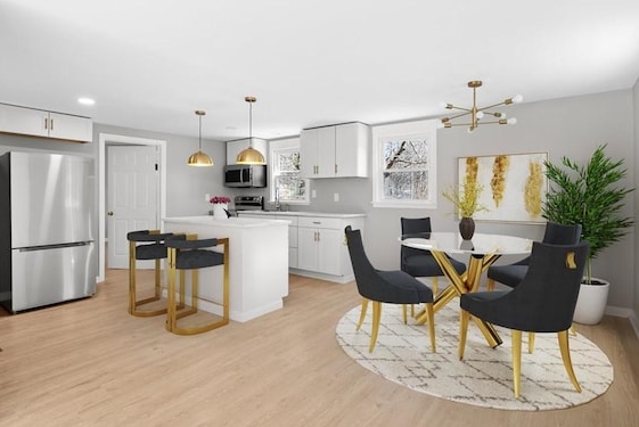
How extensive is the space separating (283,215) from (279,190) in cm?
95

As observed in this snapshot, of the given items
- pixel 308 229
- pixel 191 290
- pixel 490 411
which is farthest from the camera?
pixel 308 229

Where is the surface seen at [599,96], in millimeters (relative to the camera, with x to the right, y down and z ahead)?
(2789, -1167, 3637)

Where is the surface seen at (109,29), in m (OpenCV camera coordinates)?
(-1.35, -1.19, 2.40)

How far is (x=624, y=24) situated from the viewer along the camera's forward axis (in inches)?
89.4

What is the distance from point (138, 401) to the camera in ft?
7.21

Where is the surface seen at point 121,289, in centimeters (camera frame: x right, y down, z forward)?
(-250, 96, 477)

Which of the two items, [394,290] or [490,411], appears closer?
[490,411]

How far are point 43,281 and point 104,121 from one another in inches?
88.5

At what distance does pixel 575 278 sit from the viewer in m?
2.11

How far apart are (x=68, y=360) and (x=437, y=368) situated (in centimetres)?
264

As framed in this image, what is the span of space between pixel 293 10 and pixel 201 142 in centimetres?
472

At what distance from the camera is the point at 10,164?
12.6ft

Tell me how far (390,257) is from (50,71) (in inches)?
167

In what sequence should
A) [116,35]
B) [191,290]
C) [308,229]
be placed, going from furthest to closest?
[308,229] → [191,290] → [116,35]

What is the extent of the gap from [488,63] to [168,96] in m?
3.09

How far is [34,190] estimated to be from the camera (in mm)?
3952

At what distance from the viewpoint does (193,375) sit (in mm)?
2511

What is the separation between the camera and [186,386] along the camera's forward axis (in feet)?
7.76

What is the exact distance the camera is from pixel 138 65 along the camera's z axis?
120 inches

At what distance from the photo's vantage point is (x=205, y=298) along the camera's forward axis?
3.89m

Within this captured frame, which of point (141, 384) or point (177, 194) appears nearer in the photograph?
point (141, 384)

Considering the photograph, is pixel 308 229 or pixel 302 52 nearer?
pixel 302 52
